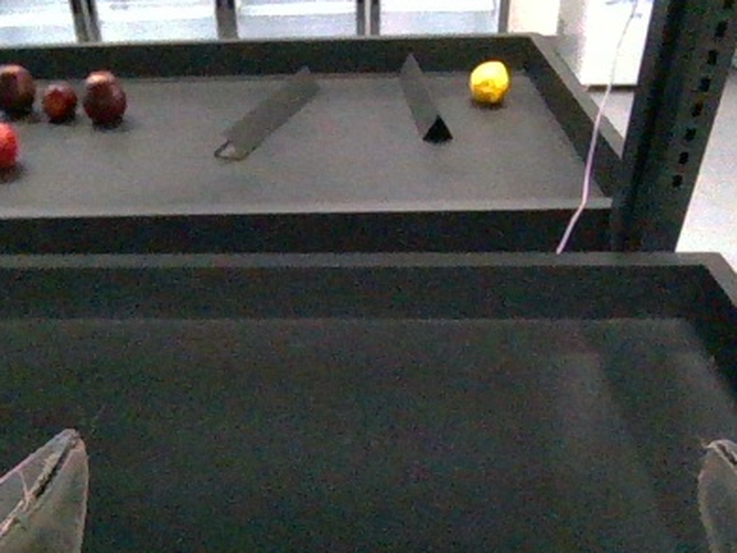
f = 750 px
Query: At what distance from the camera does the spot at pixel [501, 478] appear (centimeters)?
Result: roughly 62.0 centimeters
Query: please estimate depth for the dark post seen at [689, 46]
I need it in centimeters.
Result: roughly 68.4 centimeters
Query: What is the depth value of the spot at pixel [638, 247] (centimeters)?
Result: roughly 80.3 centimeters
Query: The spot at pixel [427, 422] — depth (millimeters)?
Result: roughly 674 millimeters
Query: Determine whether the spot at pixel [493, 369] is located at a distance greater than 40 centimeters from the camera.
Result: yes
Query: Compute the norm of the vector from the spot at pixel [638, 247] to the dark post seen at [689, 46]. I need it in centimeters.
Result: roughly 21.2 centimeters
